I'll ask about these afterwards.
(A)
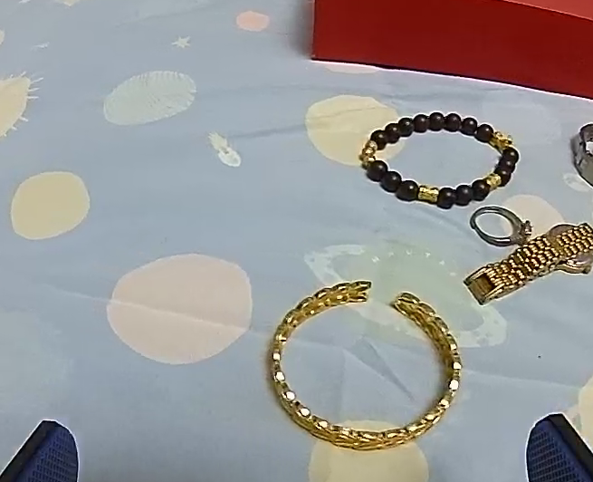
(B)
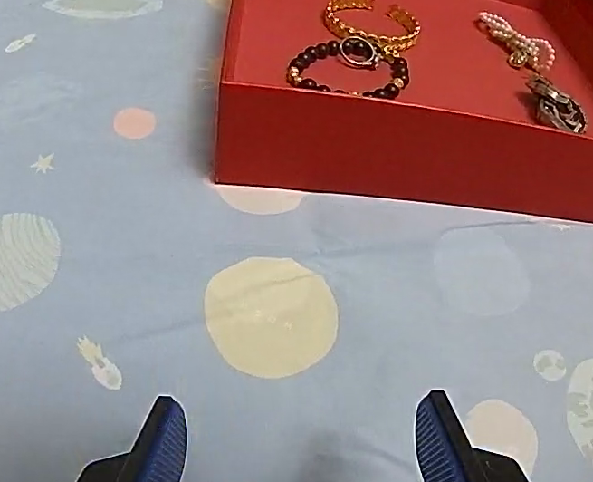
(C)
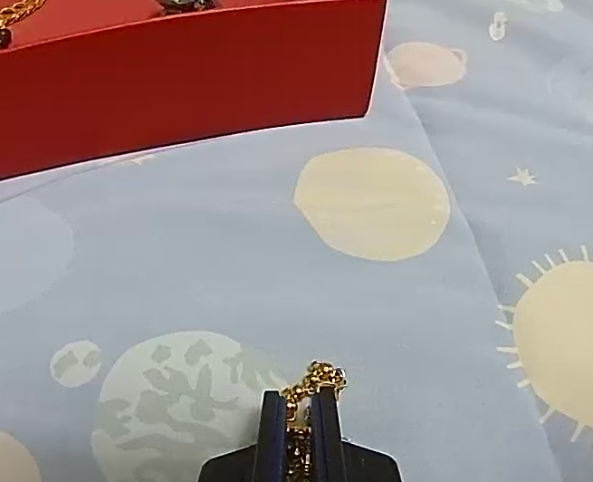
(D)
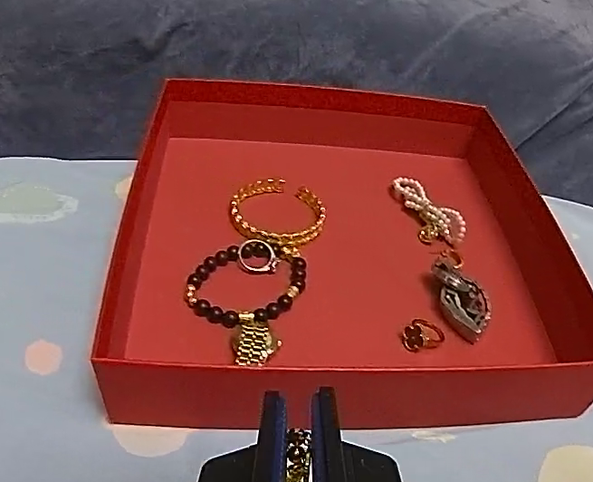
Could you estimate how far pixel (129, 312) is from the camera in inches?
Pixel (129, 312) lies at roughly 10.9 in from the camera.

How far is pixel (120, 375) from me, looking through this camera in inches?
The distance between the lens and pixel (120, 375) is 8.2 in.

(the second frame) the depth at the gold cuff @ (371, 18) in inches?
Along the camera's viewing axis, the gold cuff @ (371, 18) is 13.3 in out.

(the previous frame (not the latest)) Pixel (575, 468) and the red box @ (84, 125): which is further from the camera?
Ranking pixel (575, 468) and the red box @ (84, 125) by depth, the farther comes out as the red box @ (84, 125).

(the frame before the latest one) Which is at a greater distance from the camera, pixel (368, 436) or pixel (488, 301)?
Of pixel (368, 436) and pixel (488, 301), the more remote from the camera is pixel (488, 301).

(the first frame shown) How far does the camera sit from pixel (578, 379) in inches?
The distance between the camera and pixel (578, 379) comes out to 6.7 in.

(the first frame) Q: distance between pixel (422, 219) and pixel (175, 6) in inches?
As the crow flies, pixel (422, 219) to pixel (175, 6) is 8.7 in.

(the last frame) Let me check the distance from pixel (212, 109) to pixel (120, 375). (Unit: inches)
The straight-line distance between pixel (212, 109) and pixel (120, 375) is 9.4 in.

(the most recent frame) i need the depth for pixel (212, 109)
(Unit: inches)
Seen from the camera, pixel (212, 109) lies at a depth of 15.6 in.

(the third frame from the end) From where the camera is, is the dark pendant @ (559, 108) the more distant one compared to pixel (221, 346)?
Yes.

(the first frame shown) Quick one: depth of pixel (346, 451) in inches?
Judging by eye, pixel (346, 451) is 6.1 in from the camera.

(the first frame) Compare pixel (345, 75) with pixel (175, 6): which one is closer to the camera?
Of pixel (175, 6) and pixel (345, 75), the one nearer the lens is pixel (345, 75).

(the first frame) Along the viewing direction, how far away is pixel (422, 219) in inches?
The camera sees pixel (422, 219) at a depth of 8.5 in.

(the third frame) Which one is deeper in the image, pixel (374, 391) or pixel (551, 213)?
For pixel (551, 213) versus pixel (374, 391), the deeper object is pixel (551, 213).

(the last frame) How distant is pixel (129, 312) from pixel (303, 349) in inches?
From pixel (303, 349) to pixel (129, 312) it is 3.6 in.

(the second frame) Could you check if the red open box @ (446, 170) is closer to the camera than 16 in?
Yes.

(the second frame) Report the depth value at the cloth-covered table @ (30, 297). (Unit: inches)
The camera is separated from the cloth-covered table @ (30, 297) by 7.1 in.

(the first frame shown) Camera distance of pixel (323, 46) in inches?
The depth of pixel (323, 46) is 11.1 in.

